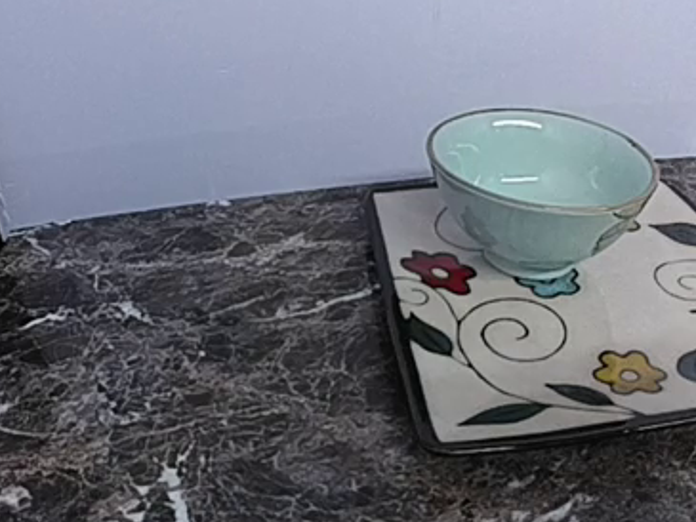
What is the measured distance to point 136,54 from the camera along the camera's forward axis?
41.3 cm

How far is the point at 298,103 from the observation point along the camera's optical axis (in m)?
0.452

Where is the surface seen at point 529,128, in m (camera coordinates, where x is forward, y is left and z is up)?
(0.364, -0.105, 0.076)

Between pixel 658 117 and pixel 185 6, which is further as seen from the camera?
pixel 658 117

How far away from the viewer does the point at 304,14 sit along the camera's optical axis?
0.420 meters

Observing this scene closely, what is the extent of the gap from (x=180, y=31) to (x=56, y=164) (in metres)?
0.134

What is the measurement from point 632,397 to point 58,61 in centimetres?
40.0

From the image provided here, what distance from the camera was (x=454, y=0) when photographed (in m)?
0.432

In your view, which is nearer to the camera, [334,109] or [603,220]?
[603,220]

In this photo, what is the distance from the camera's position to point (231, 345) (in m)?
0.312

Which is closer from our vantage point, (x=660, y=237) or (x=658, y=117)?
(x=660, y=237)

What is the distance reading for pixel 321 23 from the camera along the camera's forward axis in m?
0.426

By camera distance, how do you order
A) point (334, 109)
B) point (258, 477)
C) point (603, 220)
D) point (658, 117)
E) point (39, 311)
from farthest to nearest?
point (658, 117)
point (334, 109)
point (39, 311)
point (603, 220)
point (258, 477)

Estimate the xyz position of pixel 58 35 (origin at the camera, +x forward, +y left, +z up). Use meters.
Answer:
(0.395, 0.193, 0.155)

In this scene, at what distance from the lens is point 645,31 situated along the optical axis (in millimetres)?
465

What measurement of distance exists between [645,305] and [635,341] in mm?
32

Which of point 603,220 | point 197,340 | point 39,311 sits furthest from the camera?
point 39,311

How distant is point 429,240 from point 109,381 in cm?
18.6

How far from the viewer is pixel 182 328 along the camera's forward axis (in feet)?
1.063

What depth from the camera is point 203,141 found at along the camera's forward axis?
1.492 ft

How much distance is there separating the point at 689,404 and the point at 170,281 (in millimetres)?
275

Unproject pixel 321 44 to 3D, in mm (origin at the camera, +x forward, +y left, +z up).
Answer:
(433, 17, 148)

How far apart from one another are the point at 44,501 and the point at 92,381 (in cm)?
7.2
